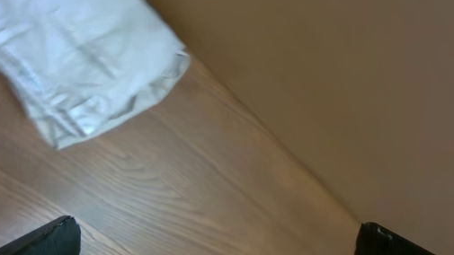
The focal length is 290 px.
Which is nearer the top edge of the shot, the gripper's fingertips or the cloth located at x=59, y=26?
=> the cloth located at x=59, y=26
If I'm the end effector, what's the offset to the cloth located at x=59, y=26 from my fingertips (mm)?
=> 232 mm left / 23 mm up / 372 mm forward
